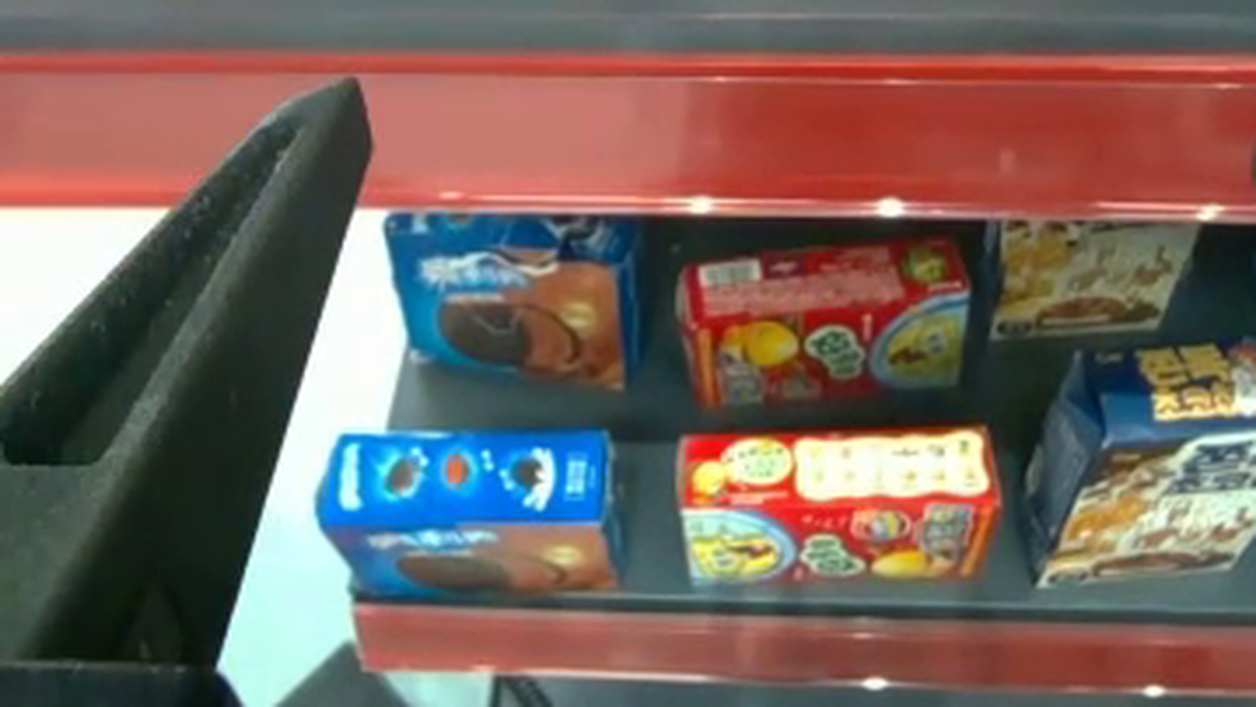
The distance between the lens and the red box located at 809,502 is 52.2 cm.
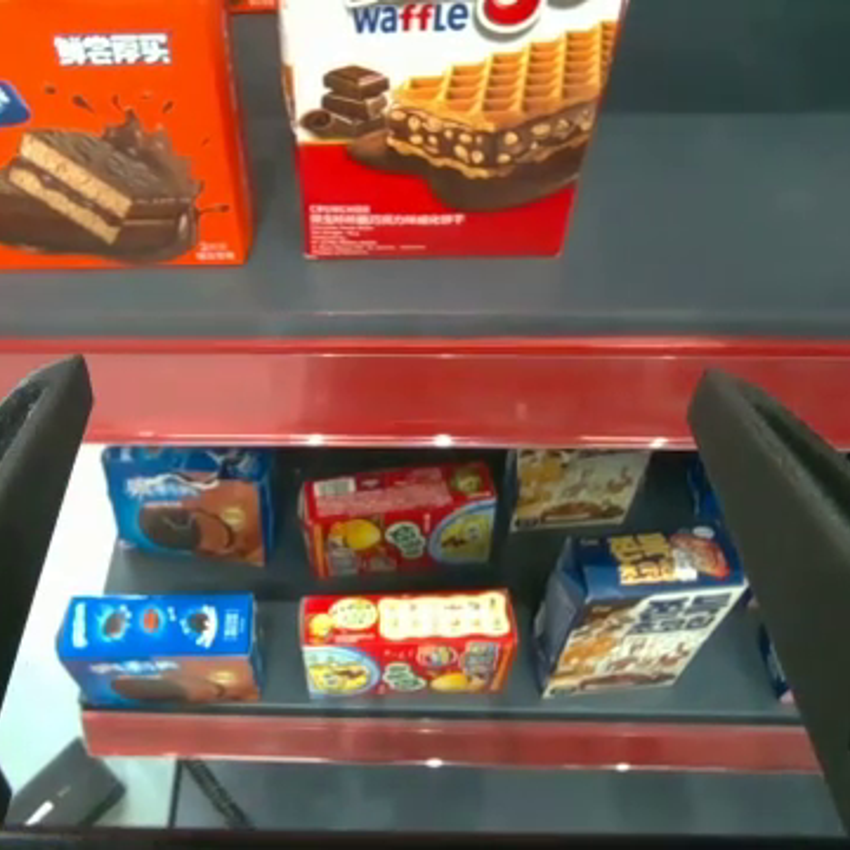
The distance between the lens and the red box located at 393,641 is 52.4 cm.
